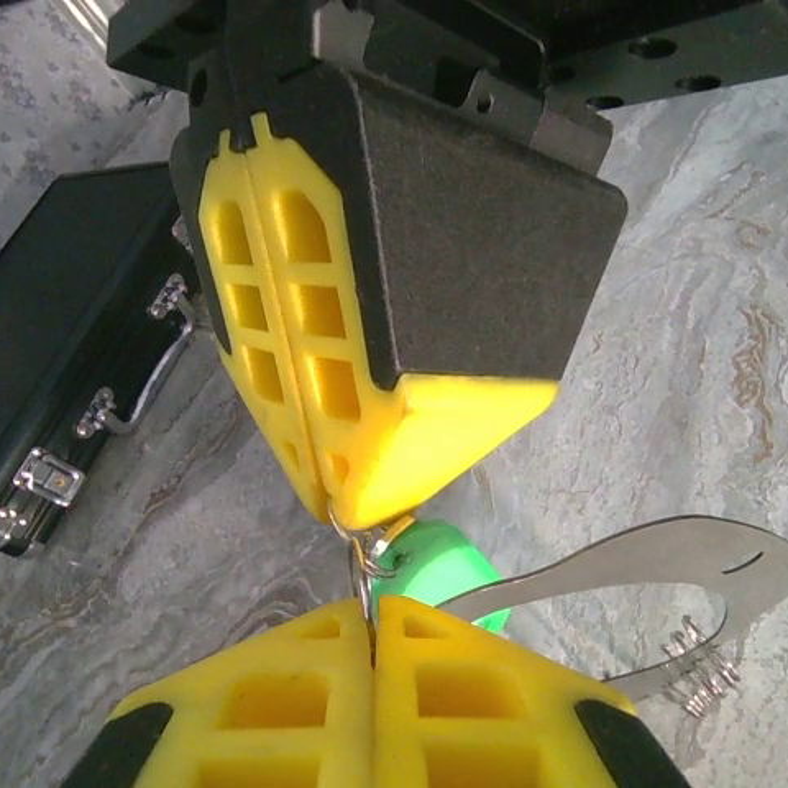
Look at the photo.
For alignment with the black case seen at x=51, y=360, would you move the gripper left or right? Left.
Along the approach direction, how far must the gripper still advance to reach the black case seen at x=51, y=360 in mm? 309 millimetres.
